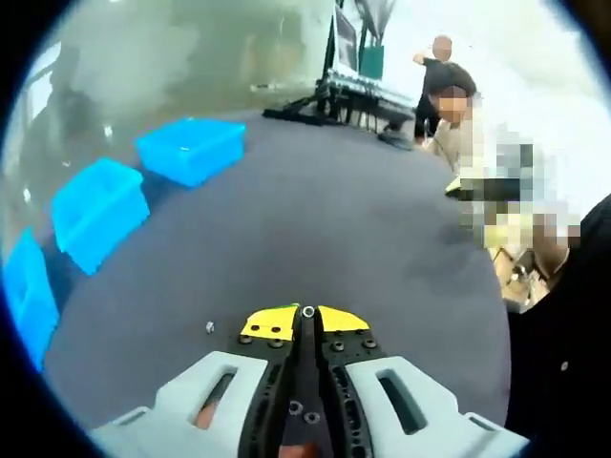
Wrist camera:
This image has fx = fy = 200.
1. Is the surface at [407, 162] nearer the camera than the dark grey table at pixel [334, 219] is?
No.
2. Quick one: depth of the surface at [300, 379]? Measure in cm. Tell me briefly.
The depth of the surface at [300, 379] is 9.5 cm.
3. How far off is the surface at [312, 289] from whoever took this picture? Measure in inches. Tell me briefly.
The surface at [312, 289] appears at a camera distance of 5.8 in.
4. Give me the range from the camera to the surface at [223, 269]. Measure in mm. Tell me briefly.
The surface at [223, 269] has a depth from the camera of 148 mm.
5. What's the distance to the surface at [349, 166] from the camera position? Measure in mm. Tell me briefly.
From the viewpoint of this photo, the surface at [349, 166] is 320 mm away.
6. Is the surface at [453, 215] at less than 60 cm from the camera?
Yes.
